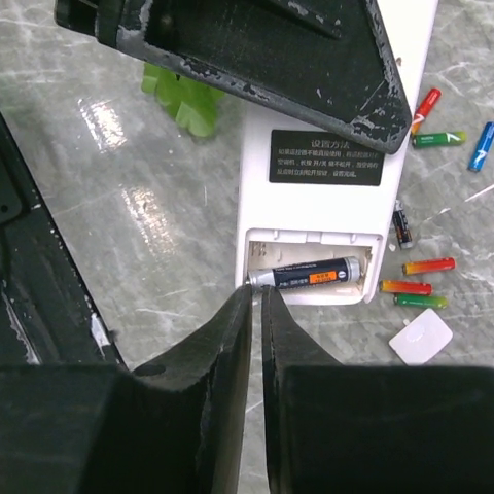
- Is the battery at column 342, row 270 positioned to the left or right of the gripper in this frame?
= right
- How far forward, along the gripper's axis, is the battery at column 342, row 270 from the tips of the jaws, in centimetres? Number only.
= 0.8
